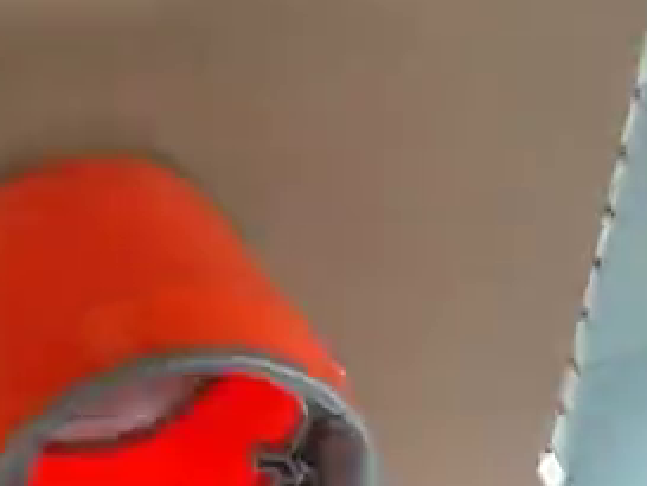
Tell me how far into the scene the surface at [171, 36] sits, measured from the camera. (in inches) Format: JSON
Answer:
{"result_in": 18.7}
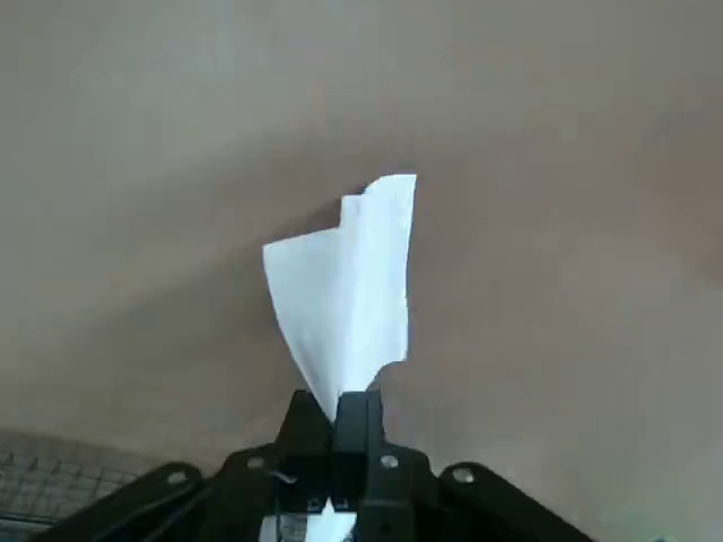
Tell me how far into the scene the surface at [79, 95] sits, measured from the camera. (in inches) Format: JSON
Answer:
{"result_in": 8.6}
